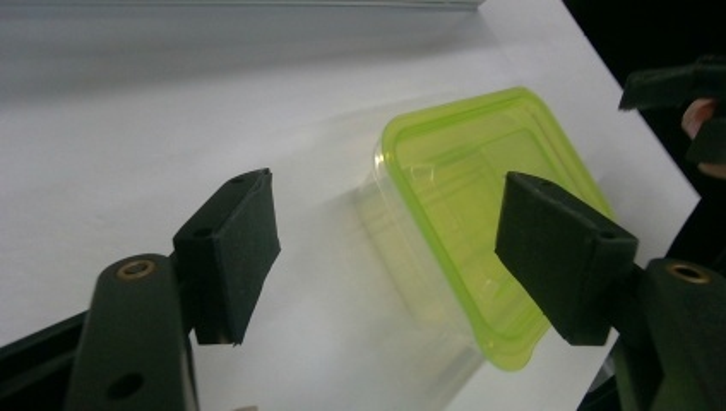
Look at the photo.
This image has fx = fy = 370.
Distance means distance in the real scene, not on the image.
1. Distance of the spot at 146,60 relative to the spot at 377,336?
Around 164 mm
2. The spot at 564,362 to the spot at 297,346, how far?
Around 178 mm
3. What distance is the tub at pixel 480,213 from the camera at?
Around 242 mm
